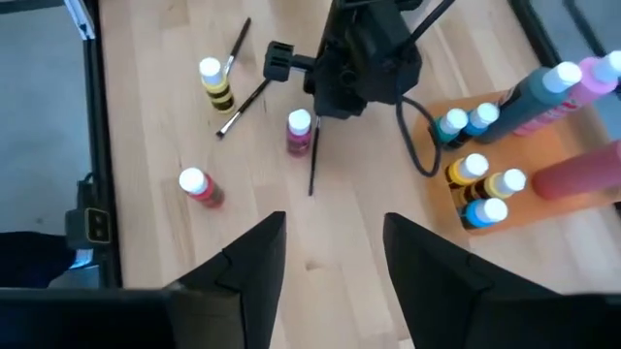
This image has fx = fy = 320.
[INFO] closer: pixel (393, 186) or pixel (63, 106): Pixel (393, 186)
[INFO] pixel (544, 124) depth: 0.462m
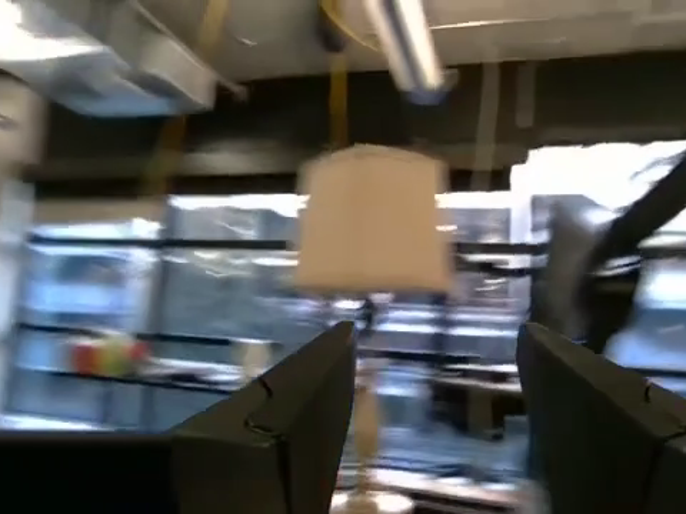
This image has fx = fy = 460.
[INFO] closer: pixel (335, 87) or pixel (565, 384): Pixel (565, 384)
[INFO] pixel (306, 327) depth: 3.747m
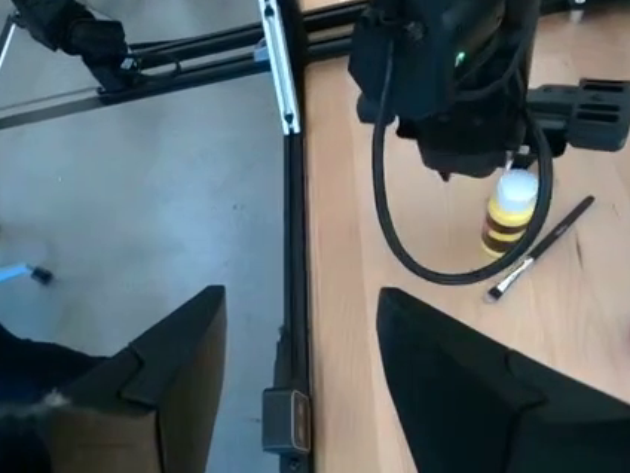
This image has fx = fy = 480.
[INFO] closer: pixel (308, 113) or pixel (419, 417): Pixel (419, 417)
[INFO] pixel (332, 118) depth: 0.562m
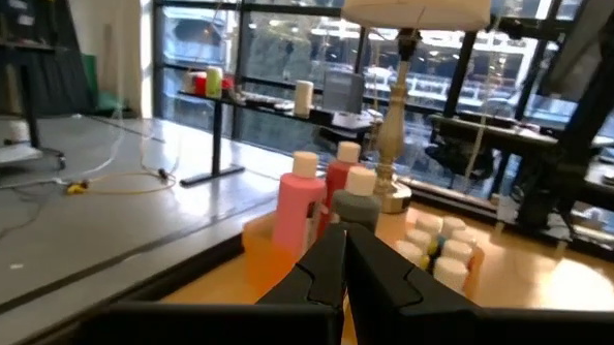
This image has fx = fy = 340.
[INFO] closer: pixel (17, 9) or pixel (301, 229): Pixel (301, 229)
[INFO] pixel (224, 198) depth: 2.773m
